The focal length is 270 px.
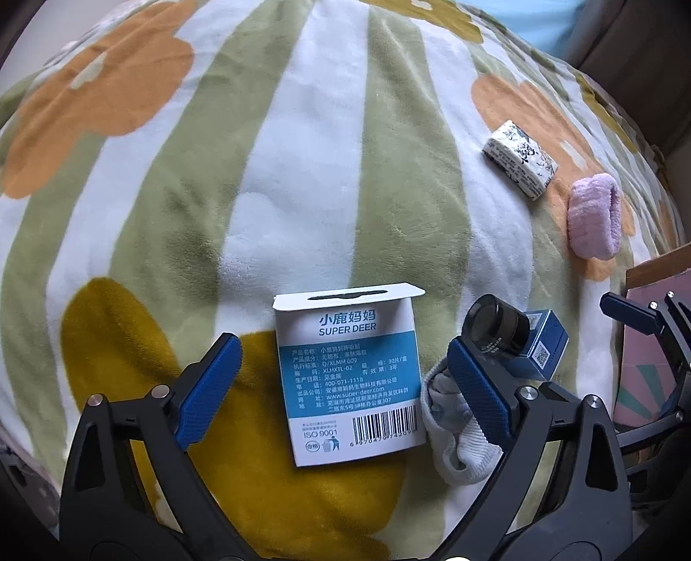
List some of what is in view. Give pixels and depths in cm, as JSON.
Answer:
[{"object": "plush striped floral blanket", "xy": [268, 181], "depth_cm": 14.3}]

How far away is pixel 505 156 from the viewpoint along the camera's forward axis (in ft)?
0.56

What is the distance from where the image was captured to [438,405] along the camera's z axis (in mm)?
105

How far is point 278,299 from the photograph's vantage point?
0.372ft

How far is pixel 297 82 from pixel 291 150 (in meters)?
0.07

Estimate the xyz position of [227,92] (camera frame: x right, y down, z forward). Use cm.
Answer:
(-9.1, -13.1, 15.8)

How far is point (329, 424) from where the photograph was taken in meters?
0.10

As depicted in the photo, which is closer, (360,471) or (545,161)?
(360,471)

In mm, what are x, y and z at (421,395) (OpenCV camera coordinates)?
(35, 61, 109)

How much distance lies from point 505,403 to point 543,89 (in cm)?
49.5

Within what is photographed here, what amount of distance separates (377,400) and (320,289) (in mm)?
63

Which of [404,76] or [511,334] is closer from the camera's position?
[511,334]

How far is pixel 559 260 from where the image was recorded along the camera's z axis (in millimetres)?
171

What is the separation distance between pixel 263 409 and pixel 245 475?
1.62 inches

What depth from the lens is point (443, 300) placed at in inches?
5.83

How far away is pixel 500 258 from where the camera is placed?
0.16m

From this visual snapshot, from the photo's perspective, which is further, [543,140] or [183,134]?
[543,140]

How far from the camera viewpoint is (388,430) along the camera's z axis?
0.11 m
